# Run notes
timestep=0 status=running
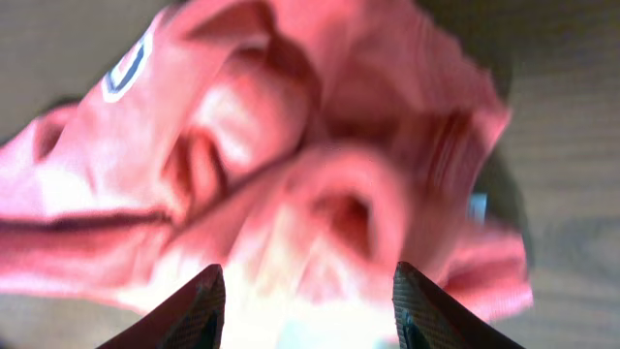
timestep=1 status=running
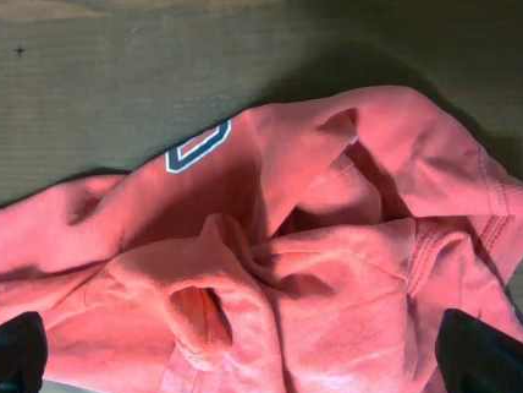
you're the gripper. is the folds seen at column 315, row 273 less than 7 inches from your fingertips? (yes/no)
yes
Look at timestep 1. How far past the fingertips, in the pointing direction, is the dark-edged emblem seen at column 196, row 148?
5.6 inches in the pointing direction.
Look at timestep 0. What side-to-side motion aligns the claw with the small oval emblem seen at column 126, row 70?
My estimate is 3.7 inches to the left.
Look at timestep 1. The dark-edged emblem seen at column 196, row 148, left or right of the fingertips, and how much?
Roughly 1.0 inches to the left for the dark-edged emblem seen at column 196, row 148.
